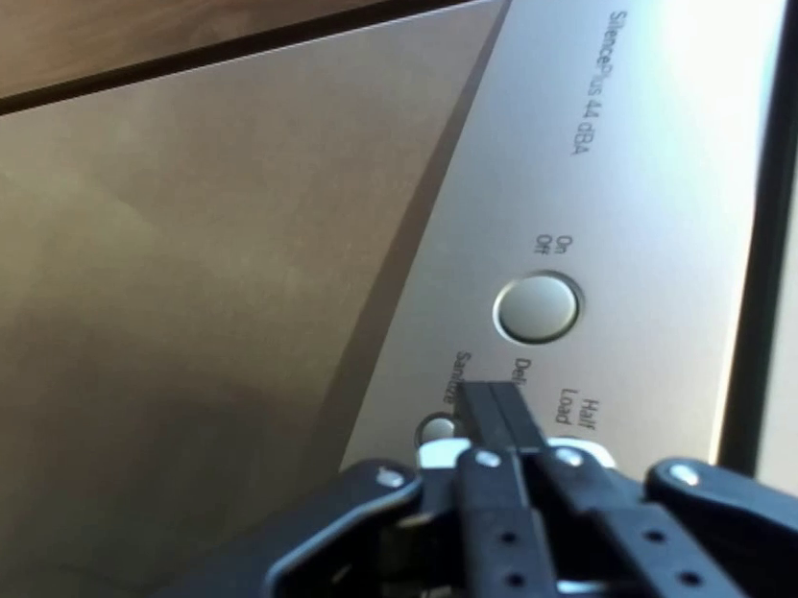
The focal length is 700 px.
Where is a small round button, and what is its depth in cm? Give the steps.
Pixel: (536, 306)
Endpoints: (496, 309), (577, 309)
Size in the image = 577 - 496 = 81 px
Actual size ≈ 2.3 cm
Distance from the camera = focal length · actual size / size in the image = 700 · 2.3 / 81 = 19.9 cm
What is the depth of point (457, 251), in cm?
22.1
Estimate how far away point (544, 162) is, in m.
0.219
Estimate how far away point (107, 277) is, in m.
0.331
